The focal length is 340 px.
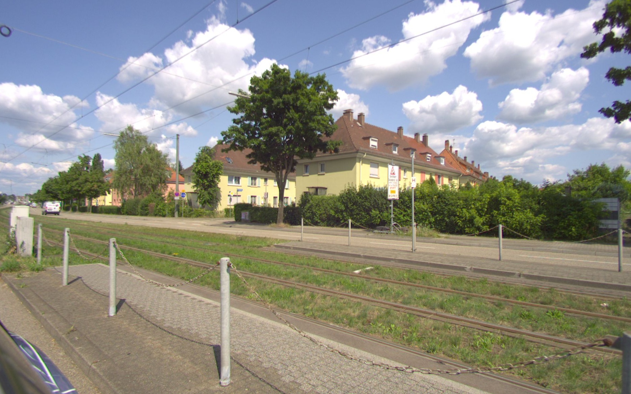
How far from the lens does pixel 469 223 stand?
19220mm

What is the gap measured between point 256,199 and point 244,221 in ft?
61.1

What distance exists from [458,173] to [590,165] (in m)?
15.2

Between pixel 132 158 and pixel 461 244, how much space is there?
5521cm

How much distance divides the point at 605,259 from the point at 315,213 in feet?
58.8

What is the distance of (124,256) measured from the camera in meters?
10.4

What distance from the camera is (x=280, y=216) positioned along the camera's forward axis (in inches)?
1025

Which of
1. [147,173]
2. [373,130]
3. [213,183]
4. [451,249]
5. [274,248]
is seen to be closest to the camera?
[274,248]

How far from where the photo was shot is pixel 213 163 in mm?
43658

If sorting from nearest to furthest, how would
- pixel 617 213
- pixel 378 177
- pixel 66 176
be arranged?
pixel 617 213 → pixel 378 177 → pixel 66 176

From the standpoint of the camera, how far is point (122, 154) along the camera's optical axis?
57.1 metres

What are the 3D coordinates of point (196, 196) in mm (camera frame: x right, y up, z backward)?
(-17223, 22, -48326)

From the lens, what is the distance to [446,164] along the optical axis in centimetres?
4932

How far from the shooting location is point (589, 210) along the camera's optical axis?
1563 cm

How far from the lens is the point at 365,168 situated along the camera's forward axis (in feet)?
105

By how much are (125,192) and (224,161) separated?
974 inches

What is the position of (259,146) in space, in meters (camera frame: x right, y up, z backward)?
(-4.12, 3.60, -24.56)

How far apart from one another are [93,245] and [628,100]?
23.0 meters

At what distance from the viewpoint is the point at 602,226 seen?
638 inches

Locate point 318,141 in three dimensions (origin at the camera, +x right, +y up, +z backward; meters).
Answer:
(0.22, 4.17, -25.89)

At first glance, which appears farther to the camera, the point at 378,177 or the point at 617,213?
the point at 378,177

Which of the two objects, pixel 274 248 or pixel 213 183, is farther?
pixel 213 183

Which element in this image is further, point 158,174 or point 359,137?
point 158,174
